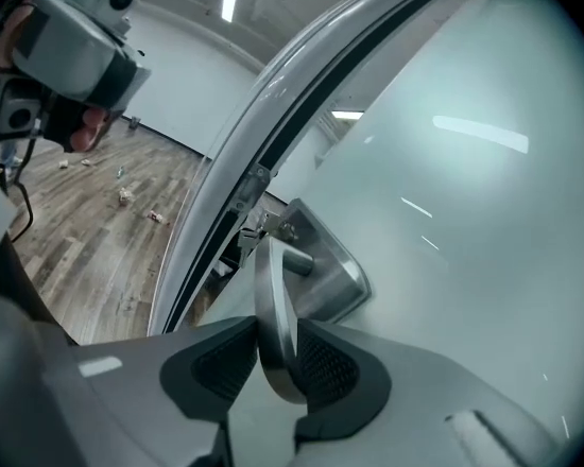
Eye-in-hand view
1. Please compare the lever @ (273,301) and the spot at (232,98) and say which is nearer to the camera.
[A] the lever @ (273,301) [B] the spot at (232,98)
[A] the lever @ (273,301)
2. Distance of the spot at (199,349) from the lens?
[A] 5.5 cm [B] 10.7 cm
[A] 5.5 cm
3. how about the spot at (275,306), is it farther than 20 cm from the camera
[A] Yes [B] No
[B] No
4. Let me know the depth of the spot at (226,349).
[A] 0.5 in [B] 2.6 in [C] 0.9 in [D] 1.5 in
[B] 2.6 in
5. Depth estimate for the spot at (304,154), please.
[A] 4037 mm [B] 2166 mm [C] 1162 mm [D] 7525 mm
[A] 4037 mm
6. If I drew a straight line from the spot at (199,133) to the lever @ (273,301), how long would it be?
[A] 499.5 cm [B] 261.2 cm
[A] 499.5 cm
